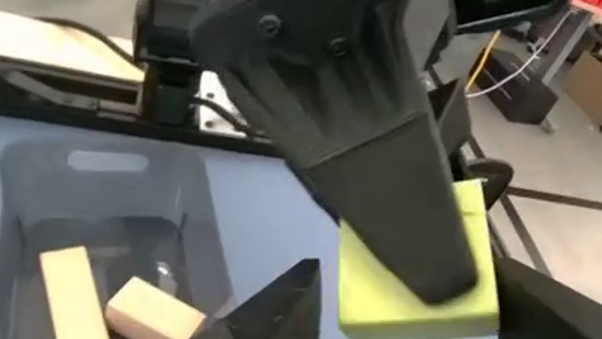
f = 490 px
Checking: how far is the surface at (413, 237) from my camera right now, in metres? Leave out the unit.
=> 0.095
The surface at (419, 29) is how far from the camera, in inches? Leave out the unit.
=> 4.4
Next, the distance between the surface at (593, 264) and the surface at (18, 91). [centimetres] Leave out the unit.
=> 223.2
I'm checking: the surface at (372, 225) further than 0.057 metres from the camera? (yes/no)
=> yes
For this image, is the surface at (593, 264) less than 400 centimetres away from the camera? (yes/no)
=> yes
